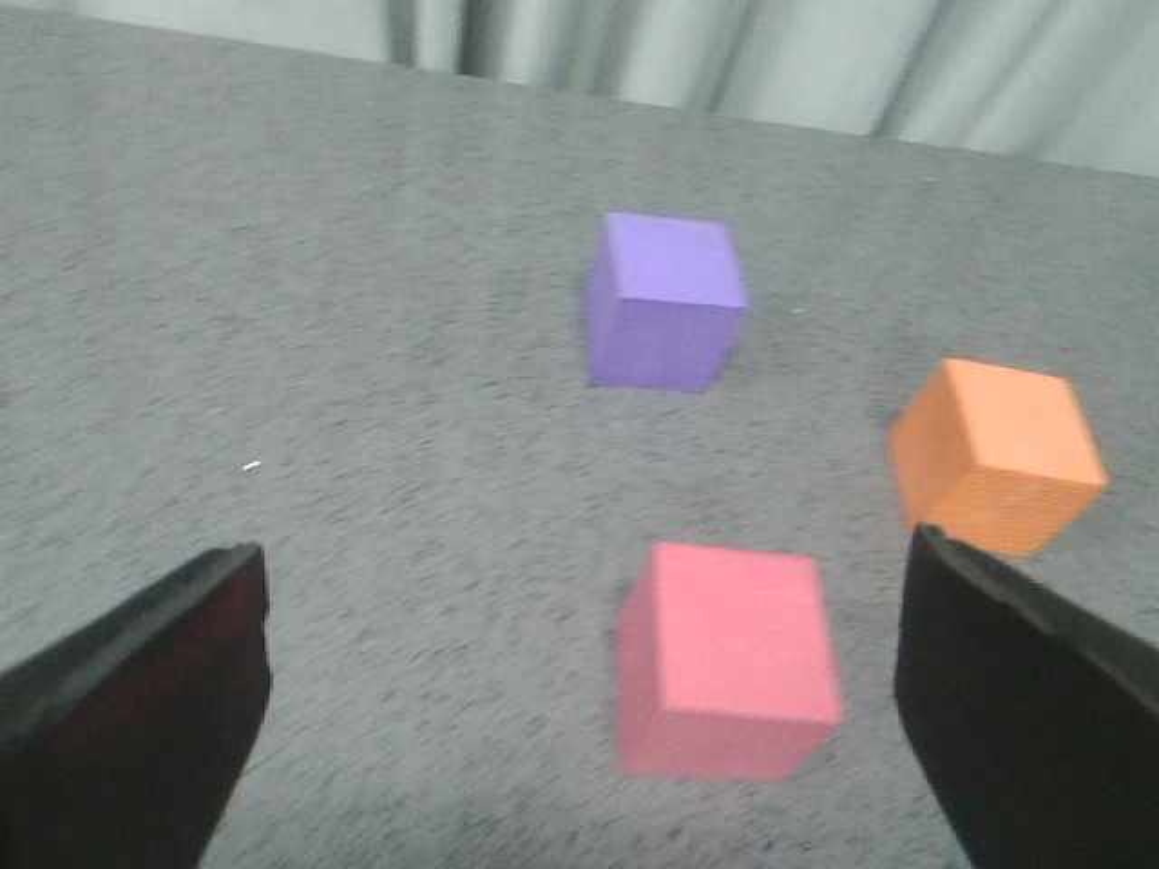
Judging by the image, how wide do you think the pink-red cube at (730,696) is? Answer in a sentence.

Edge to edge, the pink-red cube at (730,696) spans 0.079 m.

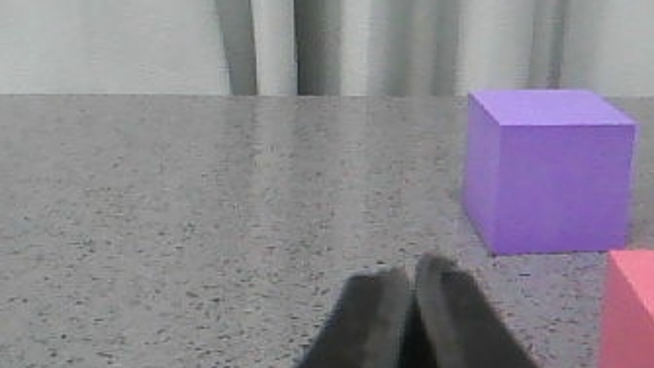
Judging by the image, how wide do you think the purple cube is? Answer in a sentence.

Edge to edge, the purple cube spans 0.079 m.

